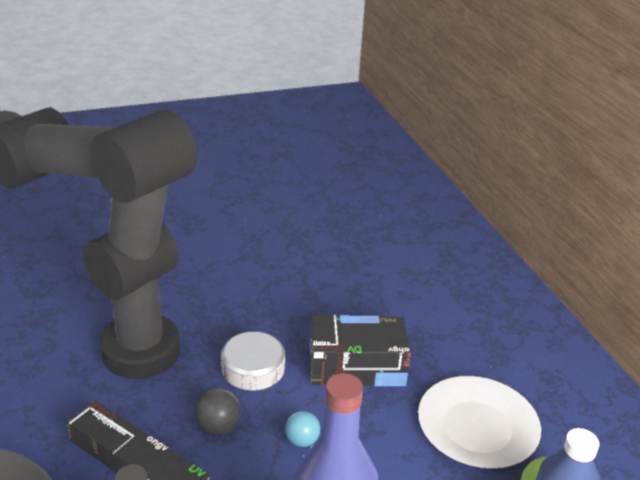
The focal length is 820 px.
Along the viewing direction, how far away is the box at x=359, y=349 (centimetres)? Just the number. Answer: 107.0
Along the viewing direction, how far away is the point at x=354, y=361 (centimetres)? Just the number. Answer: 107.4
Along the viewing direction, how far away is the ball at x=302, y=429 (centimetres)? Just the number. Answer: 98.5
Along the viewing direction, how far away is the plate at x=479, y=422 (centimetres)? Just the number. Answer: 105.2
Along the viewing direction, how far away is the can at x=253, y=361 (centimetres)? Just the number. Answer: 108.0
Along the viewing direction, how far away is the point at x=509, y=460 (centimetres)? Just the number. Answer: 98.9
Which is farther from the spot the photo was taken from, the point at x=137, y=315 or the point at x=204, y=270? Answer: point at x=204, y=270
